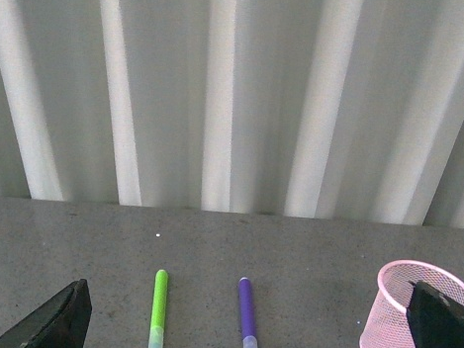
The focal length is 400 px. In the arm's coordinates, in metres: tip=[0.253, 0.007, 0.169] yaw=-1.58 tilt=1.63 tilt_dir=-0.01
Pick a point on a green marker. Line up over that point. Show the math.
Green marker: pixel (157, 319)
Spot straight below the gripper: below the image
Error right in the image ≈ -0.060 m
Error up in the image ≈ 0.268 m
Image right, in the arm's axes = (cos(yaw), sin(yaw)) = (cos(-1.58), sin(-1.58)) = (-0.009, -1.000)
Image up, in the arm's axes = (-sin(yaw), cos(yaw)) = (1.000, -0.009)
Move = error right × image right + error up × image up = -0.060 × (-0.009, -1.000) + 0.268 × (1.000, -0.009) = (0.269, 0.058) m
New position = tip + move = (0.253, 0.007) + (0.269, 0.058) = (0.522, 0.065) m
Length of the move = √(0.269² + 0.058²) = 0.275 m
Already lined up (within 0.02 m)? 0.275 ≥ 0.02, so no
